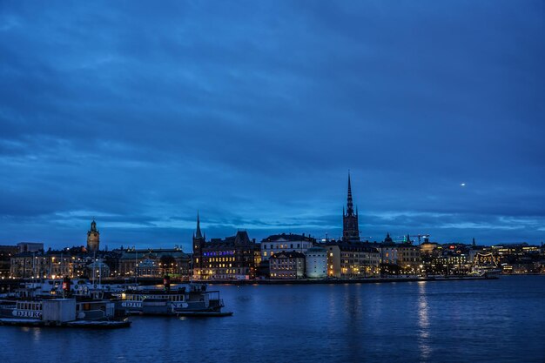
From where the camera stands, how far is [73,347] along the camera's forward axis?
44.6 metres

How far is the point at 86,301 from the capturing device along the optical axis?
5853 centimetres

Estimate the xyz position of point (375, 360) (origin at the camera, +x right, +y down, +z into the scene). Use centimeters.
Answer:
(630, 1096, 3856)

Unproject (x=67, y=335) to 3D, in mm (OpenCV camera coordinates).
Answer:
(-16330, 12273, 50281)

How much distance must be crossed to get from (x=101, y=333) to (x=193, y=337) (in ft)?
25.3

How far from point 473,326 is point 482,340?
9939mm

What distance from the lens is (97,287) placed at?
75.7 m

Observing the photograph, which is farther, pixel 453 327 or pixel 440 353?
pixel 453 327

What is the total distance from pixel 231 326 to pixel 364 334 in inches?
536

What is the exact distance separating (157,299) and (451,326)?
31.6m

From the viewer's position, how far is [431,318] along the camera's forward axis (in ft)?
206

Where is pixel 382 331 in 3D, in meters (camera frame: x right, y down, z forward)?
(9.21, 12.53, 52.81)

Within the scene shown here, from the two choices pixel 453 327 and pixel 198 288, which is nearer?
pixel 453 327

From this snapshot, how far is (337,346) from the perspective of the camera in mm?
44625

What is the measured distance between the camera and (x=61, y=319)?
180 feet

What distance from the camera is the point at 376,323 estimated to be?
5872cm

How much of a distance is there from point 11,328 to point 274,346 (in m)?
25.5

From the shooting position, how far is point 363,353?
41188mm

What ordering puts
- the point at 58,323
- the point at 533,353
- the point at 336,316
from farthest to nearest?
the point at 336,316 > the point at 58,323 > the point at 533,353

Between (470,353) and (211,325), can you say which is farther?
(211,325)

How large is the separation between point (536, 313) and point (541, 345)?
1048 inches

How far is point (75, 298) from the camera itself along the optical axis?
58.9 m

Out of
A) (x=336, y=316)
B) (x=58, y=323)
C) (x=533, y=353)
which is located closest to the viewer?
(x=533, y=353)
